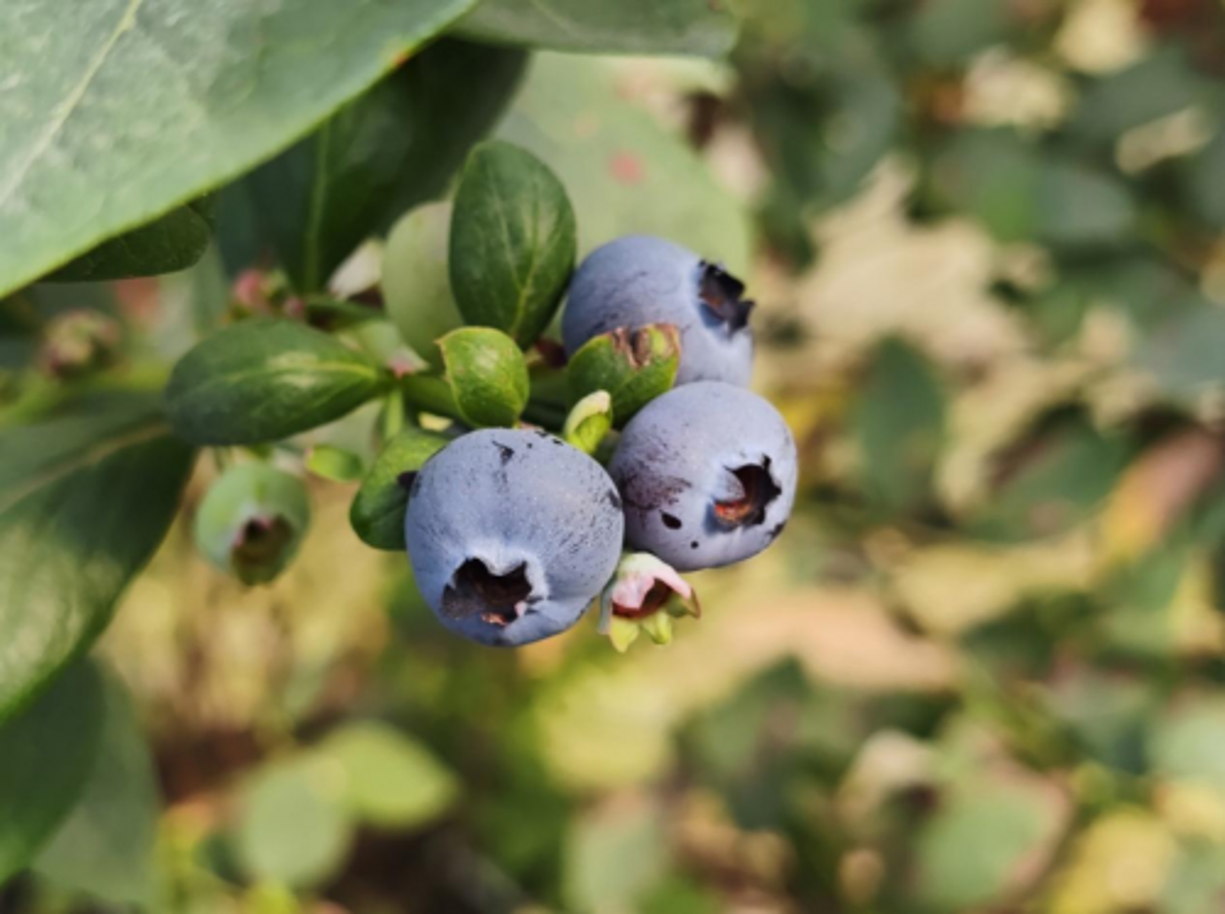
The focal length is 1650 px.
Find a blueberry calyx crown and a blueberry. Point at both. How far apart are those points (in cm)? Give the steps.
Blueberry calyx crown: at (488, 594), depth: about 10.9 cm
Blueberry: at (513, 535), depth: about 10.6 cm
Offset across the image: about 0.4 cm
Depth offset = 10.9 - 10.6 = 0.3 cm
Straight-line distance = sqrt(offset across the image^2 + depth offset^2) = sqrt(0.4^2 + 0.3^2) = 0.5 cm
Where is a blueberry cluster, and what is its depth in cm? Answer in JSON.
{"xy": [650, 491], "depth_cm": 11.3}
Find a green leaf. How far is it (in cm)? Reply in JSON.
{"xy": [380, 155], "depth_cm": 14.5}
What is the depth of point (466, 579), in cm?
10.8
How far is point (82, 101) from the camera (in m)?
0.100
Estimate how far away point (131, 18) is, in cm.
10.2
